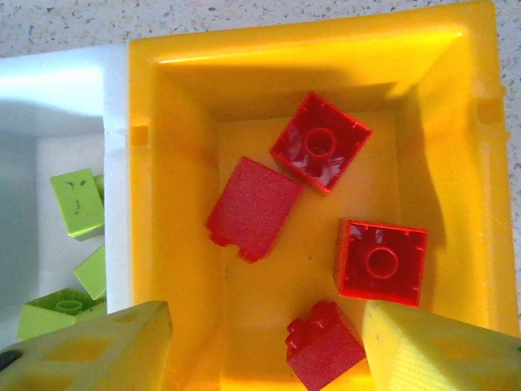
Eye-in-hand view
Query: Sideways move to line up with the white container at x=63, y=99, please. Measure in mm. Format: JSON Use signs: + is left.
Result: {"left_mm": 89}
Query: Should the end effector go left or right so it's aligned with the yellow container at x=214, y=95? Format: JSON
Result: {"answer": "left"}
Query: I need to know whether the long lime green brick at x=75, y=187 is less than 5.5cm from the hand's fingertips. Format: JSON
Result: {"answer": false}
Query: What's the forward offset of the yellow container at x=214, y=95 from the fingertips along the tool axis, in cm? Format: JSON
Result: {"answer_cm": 7.7}
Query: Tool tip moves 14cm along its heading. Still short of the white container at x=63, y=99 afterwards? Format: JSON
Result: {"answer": false}
